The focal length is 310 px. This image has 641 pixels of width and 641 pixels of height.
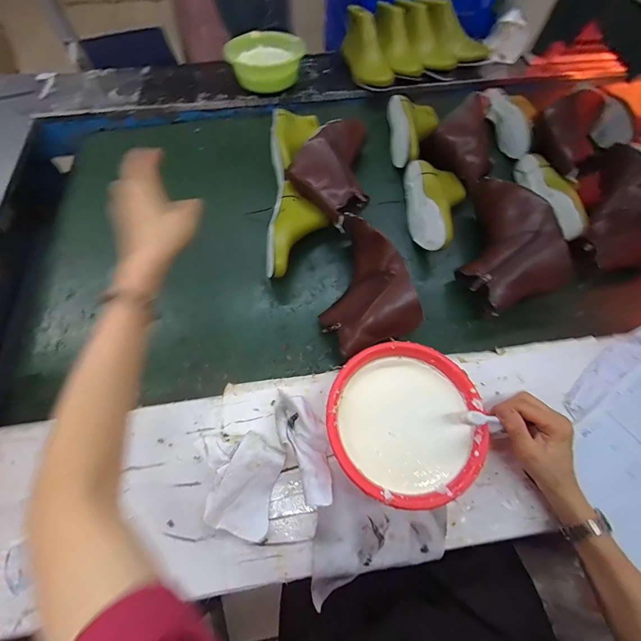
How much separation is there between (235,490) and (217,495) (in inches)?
1.03

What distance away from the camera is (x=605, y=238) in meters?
0.586

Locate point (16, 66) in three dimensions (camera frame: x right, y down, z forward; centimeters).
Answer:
(-157.7, -131.8, 163.3)

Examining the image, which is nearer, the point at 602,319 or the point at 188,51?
the point at 602,319

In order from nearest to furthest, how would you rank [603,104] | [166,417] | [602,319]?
[166,417] < [602,319] < [603,104]

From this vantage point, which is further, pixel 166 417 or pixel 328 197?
pixel 328 197

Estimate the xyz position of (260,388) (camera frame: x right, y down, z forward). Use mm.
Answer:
(-89, 101, 470)

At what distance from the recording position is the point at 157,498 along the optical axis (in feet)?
1.332

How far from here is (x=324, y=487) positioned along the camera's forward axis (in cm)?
38.2

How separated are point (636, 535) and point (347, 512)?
0.393 meters

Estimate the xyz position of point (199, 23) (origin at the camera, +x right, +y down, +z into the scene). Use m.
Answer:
(-0.327, -0.802, 0.851)

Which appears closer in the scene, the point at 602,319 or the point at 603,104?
the point at 602,319

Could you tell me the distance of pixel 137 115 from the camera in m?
0.794

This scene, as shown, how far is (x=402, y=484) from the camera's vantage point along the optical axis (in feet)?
1.219

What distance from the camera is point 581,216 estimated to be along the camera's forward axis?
596 mm

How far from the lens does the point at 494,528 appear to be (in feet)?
1.310

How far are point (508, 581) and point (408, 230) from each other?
586 millimetres

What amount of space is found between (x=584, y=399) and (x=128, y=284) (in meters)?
0.618

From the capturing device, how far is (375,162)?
2.603ft

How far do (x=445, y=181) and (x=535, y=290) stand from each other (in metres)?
0.279

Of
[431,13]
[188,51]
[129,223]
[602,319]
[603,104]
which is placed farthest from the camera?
[188,51]

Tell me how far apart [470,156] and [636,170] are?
288 millimetres

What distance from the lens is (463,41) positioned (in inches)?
32.70
